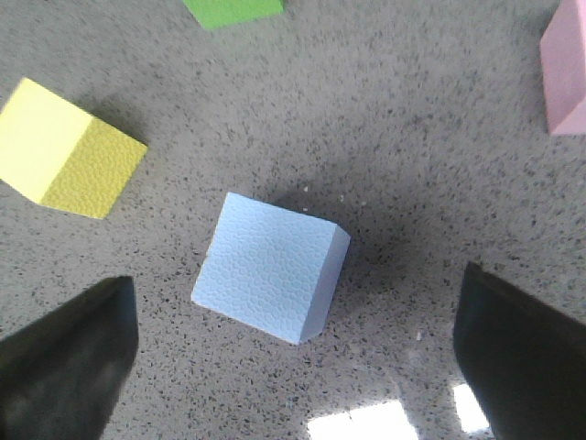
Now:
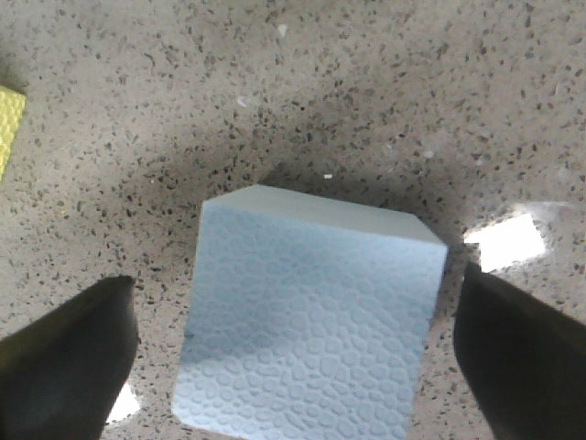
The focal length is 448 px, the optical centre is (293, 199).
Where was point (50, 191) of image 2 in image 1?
[146, 201]
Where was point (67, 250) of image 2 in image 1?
[148, 236]
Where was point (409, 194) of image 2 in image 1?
[350, 226]
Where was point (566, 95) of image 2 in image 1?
[444, 179]
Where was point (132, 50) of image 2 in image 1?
[210, 130]
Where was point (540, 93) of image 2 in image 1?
[430, 176]
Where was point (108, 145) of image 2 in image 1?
[185, 178]
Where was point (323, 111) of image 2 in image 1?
[308, 173]
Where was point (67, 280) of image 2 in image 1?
[143, 254]
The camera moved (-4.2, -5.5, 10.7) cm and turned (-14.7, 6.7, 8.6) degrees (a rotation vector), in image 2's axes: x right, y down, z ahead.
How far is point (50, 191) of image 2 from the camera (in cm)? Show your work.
In image 1: (146, 201)
Lens distortion: small
Without the rotation = (146, 201) rotated by (14.7, -6.7, -8.6) degrees = (74, 109)
Parallax in y = 109 - 191 = -82 px
Pixels from centre = 109 - 199 = -90 px
Depth = (focal length * move down - pixels from centre * move ahead) / parallax = (448 * (-5.5) - (-90) * 10.7) / (-82) = (-2464 - (-963)) / (-82) = -1501 / (-82) = 18.3 cm
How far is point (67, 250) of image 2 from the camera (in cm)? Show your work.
In image 1: (148, 236)
Lens distortion: small
Without the rotation = (148, 236) rotated by (14.7, -6.7, -8.6) degrees = (85, 146)
Parallax in y = 146 - 250 = -104 px
Pixels from centre = 146 - 199 = -53 px
Depth = (focal length * move down - pixels from centre * move ahead) / parallax = (448 * (-5.5) - (-53) * 10.7) / (-104) = (-2464 - (-567.1)) / (-104) = -1896.9 / (-104) = 18.2 cm
